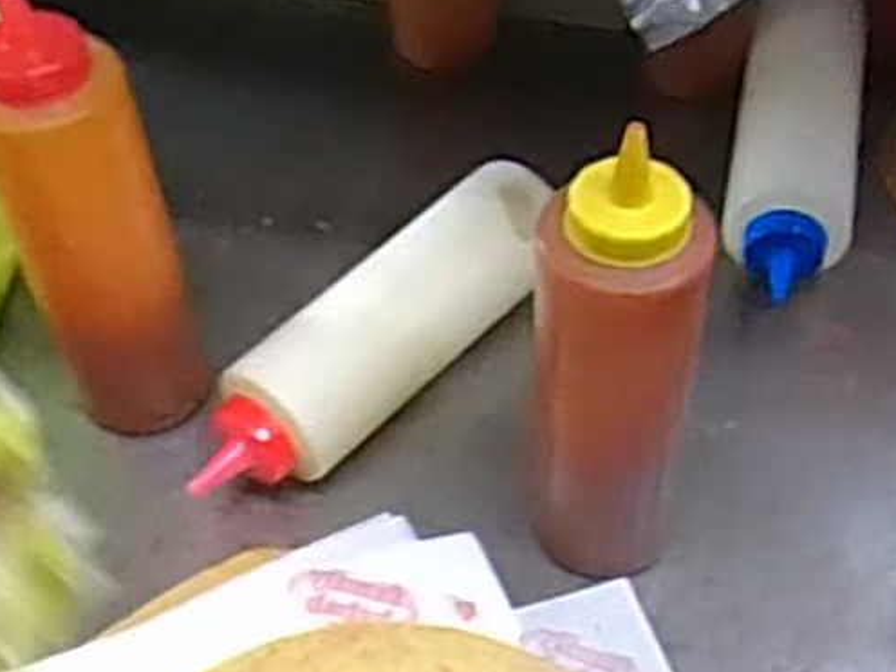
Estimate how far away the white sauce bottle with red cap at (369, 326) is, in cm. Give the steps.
Opposite edges: (186, 487), (553, 194)
True span: about 20.9 cm
Apparent span = sqrt((553 - 186)^2 + (487 - 194)^2) = 470 px
Focal length: about 1350 px
Distance from the camera = focal length * true span / apparent span = 1350 * 20.9 / 470 = 60.0 cm
